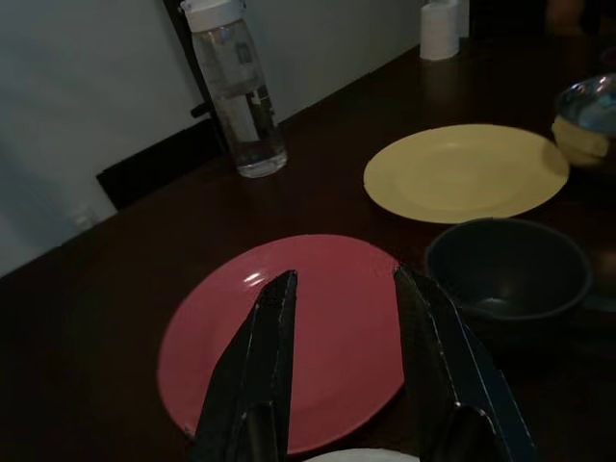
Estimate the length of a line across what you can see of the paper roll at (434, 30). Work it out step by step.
Physical span: about 7.0 cm
Opposite edges: (421, 30), (458, 30)
Apparent span = 458 - 421 = 37 px
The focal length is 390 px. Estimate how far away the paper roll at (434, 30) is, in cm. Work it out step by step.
Depth = focal length * physical span / apparent span = 390 * 7.0 / 37 = 73.8 cm
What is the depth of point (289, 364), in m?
0.08
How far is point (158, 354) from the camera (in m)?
0.31
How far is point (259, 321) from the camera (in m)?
0.08
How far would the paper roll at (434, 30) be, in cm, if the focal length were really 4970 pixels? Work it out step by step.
Depth = focal length * physical span / apparent span = 4970 * 7.0 / 37 = 940.3 cm
